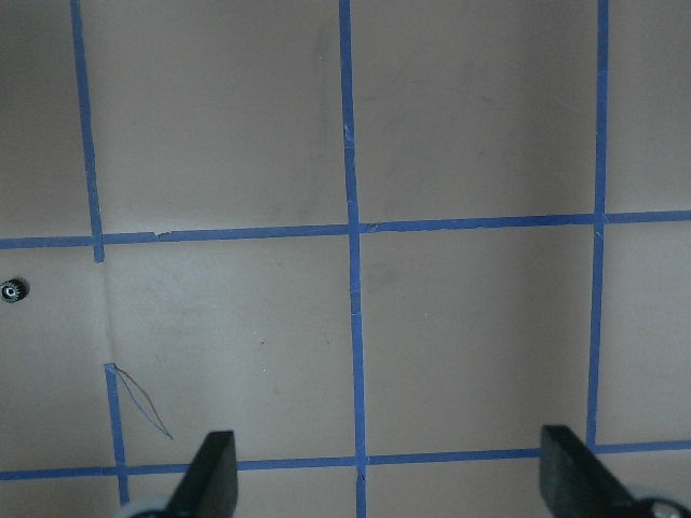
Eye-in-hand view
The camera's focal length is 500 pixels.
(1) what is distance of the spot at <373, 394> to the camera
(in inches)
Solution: Approximately 19.9 inches
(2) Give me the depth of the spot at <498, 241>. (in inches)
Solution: Approximately 19.1 inches
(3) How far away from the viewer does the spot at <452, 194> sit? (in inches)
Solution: Approximately 18.8 inches
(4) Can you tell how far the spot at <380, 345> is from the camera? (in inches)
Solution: Approximately 19.6 inches
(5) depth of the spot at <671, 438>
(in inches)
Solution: Approximately 20.3 inches
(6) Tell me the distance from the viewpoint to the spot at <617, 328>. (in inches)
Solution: Approximately 19.6 inches
